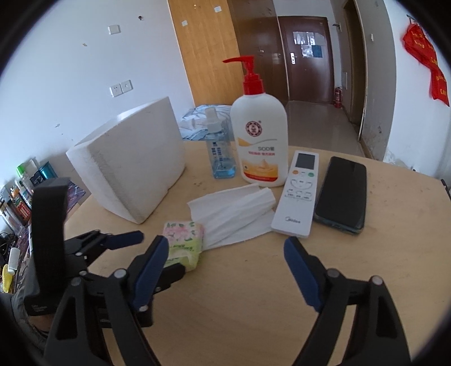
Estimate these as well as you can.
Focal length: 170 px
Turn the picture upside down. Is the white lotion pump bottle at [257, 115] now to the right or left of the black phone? right
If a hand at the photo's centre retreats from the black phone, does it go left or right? left
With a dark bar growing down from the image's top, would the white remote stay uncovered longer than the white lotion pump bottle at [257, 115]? yes
